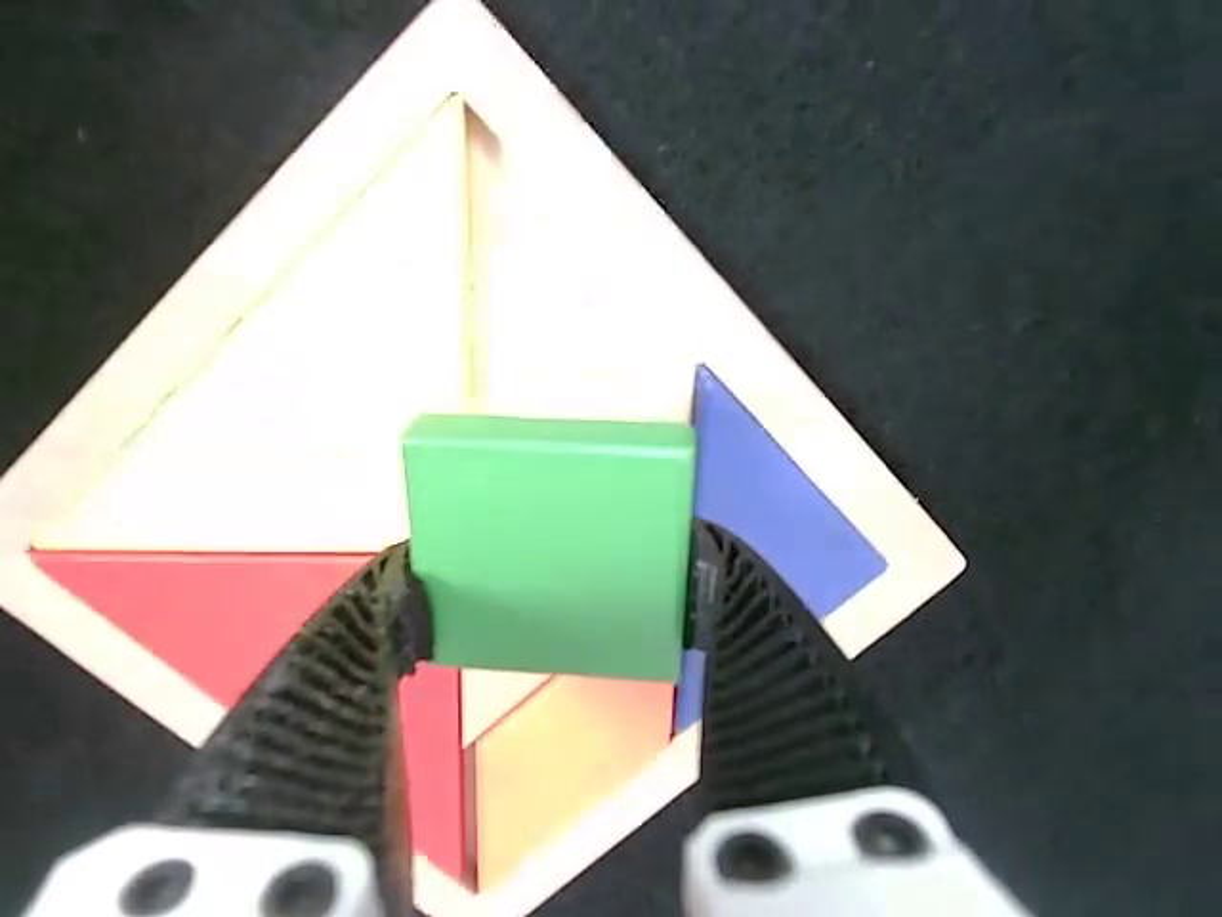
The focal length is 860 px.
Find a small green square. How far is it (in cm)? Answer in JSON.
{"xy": [548, 524], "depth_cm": 11.7}
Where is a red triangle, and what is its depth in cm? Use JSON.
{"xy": [214, 612], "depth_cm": 15.3}
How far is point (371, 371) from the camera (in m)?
0.14
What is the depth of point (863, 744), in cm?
8.9
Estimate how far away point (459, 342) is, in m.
0.14
